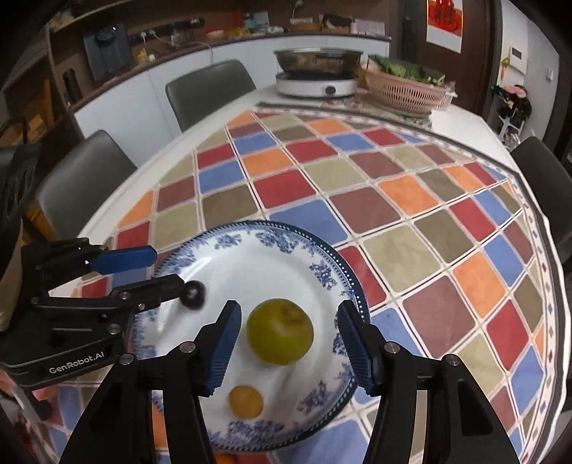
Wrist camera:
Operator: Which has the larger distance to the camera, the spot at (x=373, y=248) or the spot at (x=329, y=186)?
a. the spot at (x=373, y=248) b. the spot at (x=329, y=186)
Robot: b. the spot at (x=329, y=186)
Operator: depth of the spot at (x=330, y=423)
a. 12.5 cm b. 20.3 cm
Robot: a. 12.5 cm
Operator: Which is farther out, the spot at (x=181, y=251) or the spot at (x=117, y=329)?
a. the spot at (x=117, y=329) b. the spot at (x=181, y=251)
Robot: b. the spot at (x=181, y=251)
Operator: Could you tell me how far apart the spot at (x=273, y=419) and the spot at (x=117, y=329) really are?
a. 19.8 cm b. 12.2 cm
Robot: b. 12.2 cm
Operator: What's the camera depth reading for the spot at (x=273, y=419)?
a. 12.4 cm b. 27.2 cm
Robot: a. 12.4 cm
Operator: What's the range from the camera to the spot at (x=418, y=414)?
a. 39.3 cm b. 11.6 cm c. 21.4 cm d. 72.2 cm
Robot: b. 11.6 cm
